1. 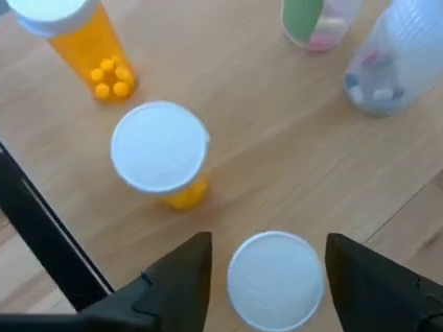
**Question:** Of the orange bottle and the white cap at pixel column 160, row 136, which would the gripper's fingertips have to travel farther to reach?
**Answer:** The orange bottle

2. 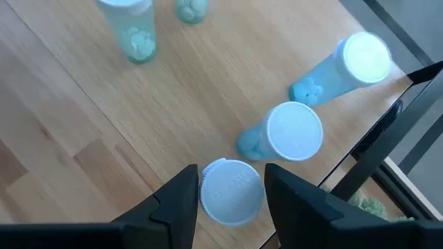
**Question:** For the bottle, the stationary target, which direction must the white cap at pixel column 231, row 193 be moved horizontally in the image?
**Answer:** Right

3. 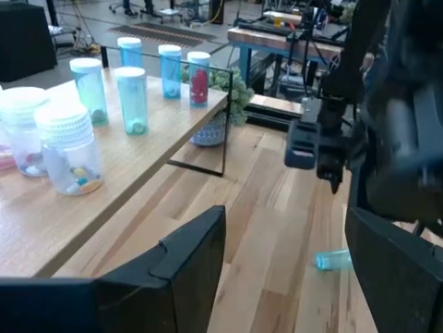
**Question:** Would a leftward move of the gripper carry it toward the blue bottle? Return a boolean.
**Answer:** True

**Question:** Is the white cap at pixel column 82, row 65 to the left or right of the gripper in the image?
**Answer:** Left

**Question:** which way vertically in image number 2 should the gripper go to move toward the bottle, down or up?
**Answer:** Up

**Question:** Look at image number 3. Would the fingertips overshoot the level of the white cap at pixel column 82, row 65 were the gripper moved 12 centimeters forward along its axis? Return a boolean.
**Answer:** False

